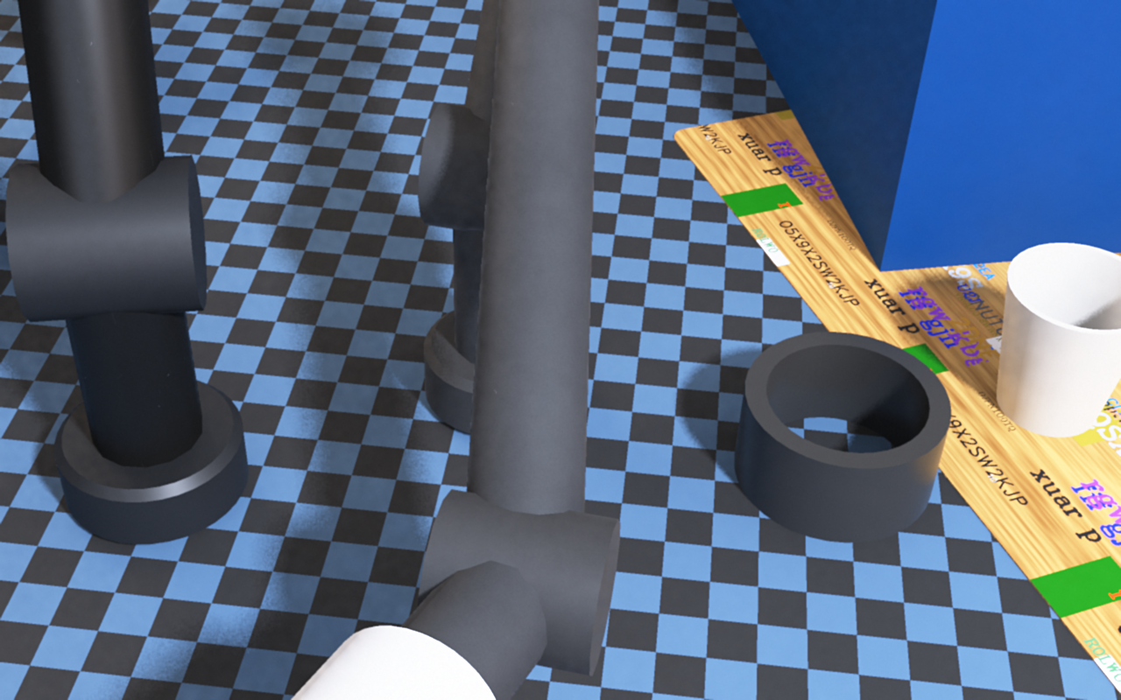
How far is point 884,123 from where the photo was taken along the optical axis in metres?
0.841

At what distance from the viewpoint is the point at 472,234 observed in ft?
2.267

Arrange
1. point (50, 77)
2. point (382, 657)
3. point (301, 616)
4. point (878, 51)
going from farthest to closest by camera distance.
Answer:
point (878, 51)
point (301, 616)
point (50, 77)
point (382, 657)

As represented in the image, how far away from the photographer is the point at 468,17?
108.4 cm

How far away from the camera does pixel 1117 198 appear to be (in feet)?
2.825

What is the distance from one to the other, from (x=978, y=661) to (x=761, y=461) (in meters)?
0.129

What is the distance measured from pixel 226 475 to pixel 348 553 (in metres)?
0.066

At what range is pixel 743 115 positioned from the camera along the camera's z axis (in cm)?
99.4

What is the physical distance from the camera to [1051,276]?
0.769 metres

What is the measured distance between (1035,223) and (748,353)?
19.3 cm

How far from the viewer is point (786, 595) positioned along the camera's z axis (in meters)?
0.680

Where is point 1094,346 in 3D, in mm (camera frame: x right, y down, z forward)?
(250, -1, 715)

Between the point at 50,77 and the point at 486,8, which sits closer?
the point at 50,77

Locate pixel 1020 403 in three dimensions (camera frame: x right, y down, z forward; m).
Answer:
(0.229, 0.027, 0.760)

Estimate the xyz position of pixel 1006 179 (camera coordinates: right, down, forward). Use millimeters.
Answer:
(245, -94, 839)

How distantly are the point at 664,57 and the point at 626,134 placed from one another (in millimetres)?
105

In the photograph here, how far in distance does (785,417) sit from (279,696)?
287 millimetres

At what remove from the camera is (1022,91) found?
802 millimetres

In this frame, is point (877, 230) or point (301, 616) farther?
point (877, 230)

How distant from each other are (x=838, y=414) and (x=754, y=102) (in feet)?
1.011

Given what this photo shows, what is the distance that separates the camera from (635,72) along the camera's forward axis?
1032mm

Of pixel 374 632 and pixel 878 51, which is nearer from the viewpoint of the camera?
pixel 374 632

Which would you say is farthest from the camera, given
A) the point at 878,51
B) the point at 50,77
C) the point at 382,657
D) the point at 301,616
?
the point at 878,51
